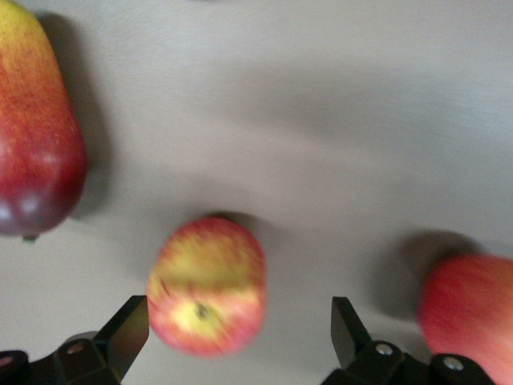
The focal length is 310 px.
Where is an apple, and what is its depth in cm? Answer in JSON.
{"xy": [207, 297], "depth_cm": 15.7}
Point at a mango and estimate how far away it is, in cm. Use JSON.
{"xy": [36, 136], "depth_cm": 14.7}
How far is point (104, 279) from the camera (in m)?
0.23
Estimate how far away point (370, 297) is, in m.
0.23
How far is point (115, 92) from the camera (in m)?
0.18
